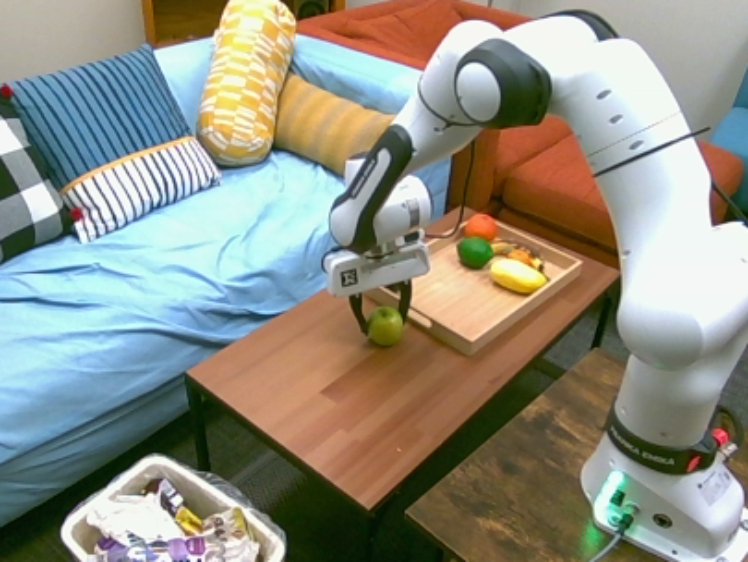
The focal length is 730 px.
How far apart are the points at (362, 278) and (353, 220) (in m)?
0.217
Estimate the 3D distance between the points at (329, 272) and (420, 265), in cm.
17.5
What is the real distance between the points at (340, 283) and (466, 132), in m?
0.418
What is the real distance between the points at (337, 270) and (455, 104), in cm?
43.5
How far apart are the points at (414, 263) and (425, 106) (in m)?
0.414
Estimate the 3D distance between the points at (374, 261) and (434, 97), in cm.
40.1
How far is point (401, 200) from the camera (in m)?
1.181
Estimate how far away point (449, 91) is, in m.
0.965
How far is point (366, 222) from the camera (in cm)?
113.2
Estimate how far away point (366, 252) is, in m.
1.174
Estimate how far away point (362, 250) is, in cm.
117.0
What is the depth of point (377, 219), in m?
1.136
